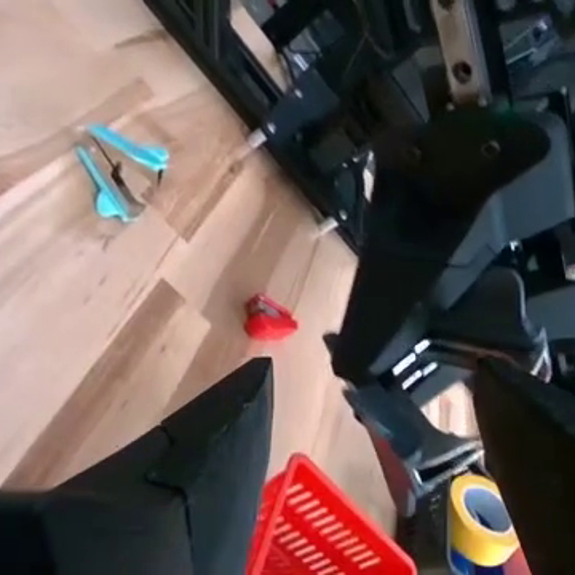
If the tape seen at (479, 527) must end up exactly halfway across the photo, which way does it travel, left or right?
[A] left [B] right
A
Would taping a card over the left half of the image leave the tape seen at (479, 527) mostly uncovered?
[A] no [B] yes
B
